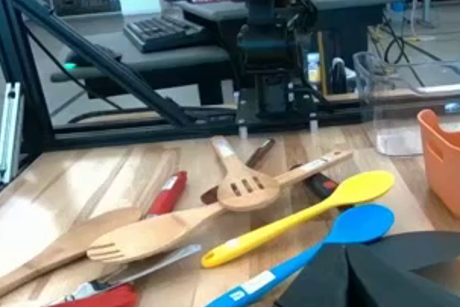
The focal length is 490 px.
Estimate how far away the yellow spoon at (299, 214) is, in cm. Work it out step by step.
Real size ~ 19.5 cm
Edges: (207, 254), (392, 175)
Size in the image = sqrt((392 - 207)**2 + (254 - 175)**2) = 201 px
Depth = focal length * real size / size in the image = 490 * 19.5 / 201 = 47.5 cm
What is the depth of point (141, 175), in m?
0.636
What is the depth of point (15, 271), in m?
0.434
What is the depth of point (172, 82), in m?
1.042
